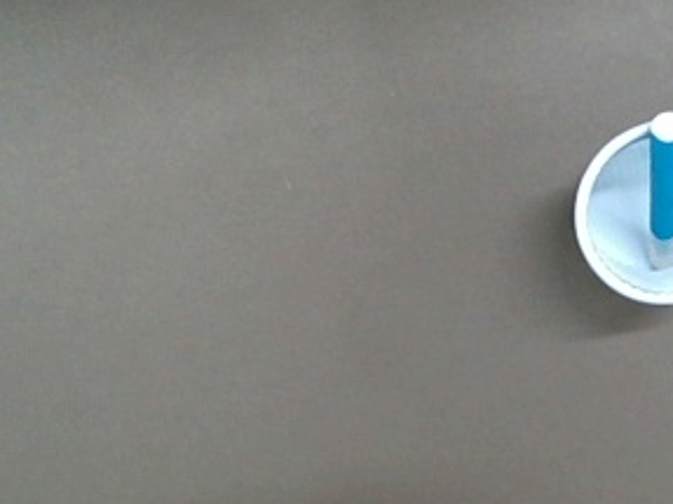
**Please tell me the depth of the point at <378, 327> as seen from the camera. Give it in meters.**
0.569 m

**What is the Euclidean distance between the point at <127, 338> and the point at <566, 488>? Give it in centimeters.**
29.7 cm

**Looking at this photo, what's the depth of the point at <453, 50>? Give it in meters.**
0.548 m

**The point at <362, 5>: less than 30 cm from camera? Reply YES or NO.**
NO

